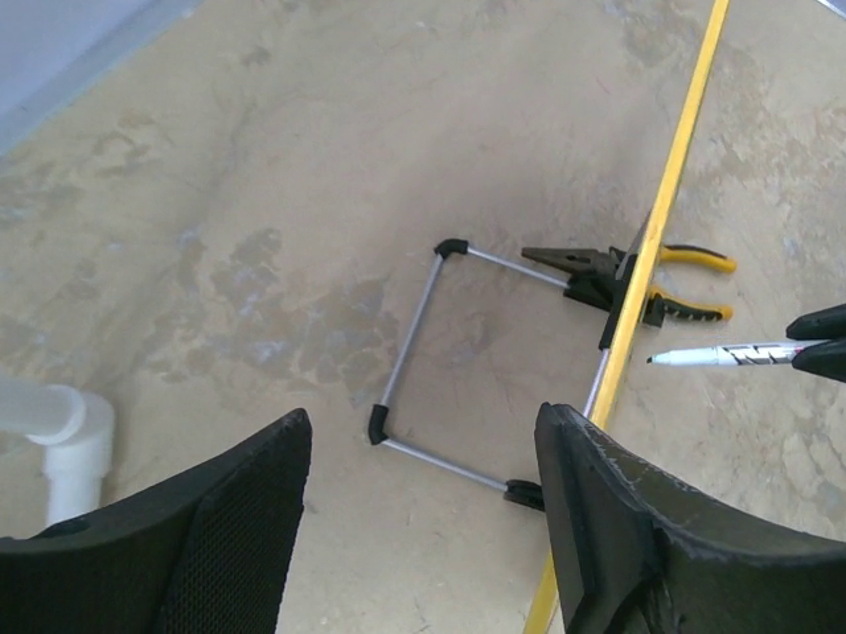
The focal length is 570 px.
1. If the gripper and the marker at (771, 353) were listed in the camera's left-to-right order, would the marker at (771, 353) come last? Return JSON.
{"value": "yes"}
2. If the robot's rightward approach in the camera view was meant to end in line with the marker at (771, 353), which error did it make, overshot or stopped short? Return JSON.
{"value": "stopped short"}
